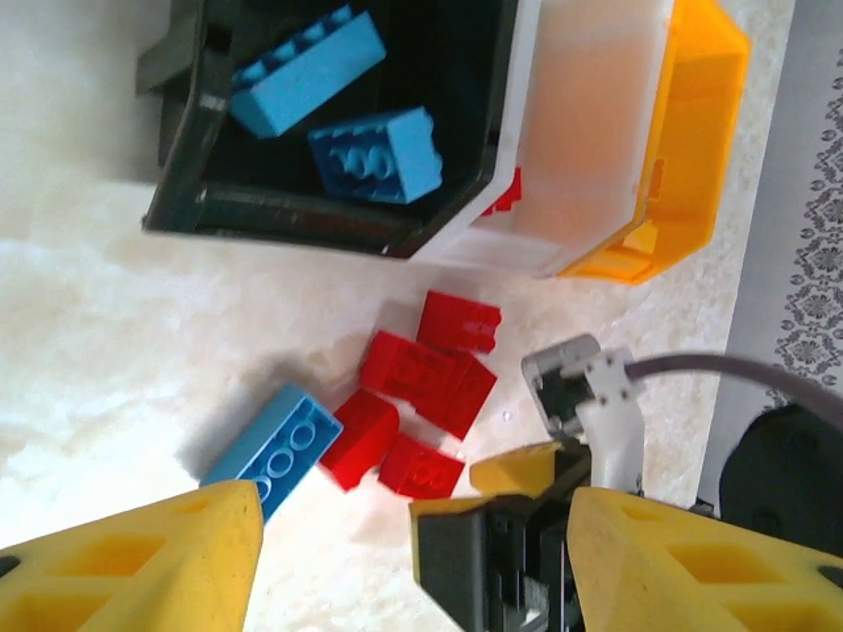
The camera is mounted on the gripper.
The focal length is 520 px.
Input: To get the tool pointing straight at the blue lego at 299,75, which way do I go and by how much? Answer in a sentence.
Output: Jog 1.8 inches left and 2.7 inches up.
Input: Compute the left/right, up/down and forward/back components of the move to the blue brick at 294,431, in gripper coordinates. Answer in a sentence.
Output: You'd move 2.3 inches left, 3.3 inches down and 5.0 inches forward.
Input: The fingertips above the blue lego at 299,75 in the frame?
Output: No.
